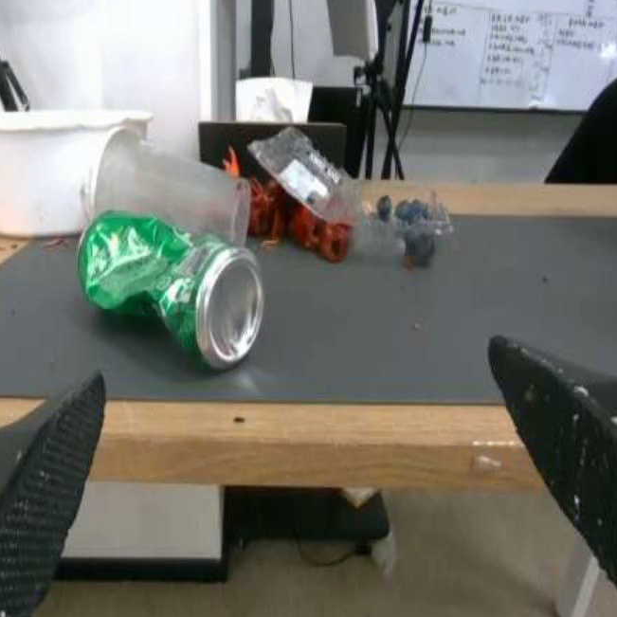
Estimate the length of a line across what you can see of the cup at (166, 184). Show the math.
Real span ≈ 14.3 cm
Opposite edges: (95, 175), (249, 196)
Span in the image = √((249 - 95)² + (196 - 175)²) = 155 px
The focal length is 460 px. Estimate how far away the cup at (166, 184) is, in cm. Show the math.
Distance from the camera = focal length · real span / span in the image = 460 · 14.3 / 155 = 42.4 cm
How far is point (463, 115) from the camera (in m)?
2.63
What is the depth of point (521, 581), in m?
1.17
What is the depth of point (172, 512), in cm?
110.4
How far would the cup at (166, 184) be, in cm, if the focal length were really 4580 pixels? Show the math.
Distance from the camera = focal length · real span / span in the image = 4580 · 14.3 / 155 = 422.5 cm
